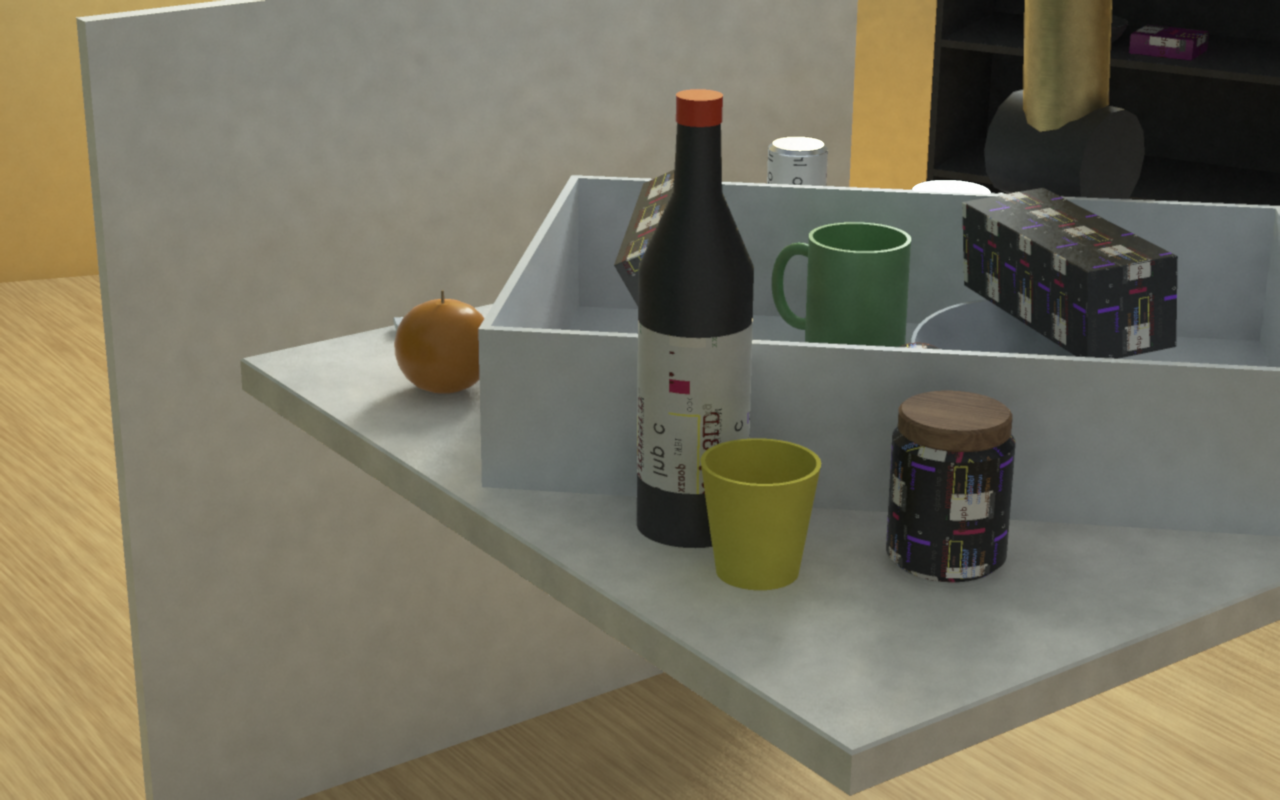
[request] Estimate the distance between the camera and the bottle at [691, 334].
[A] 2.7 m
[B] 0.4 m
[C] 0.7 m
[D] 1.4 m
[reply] D
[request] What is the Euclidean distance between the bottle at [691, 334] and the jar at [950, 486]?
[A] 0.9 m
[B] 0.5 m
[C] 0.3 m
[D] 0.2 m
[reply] D
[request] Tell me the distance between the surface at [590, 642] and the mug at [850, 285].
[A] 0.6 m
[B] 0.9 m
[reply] B
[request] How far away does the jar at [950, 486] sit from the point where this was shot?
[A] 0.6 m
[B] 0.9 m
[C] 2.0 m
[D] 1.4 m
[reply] D
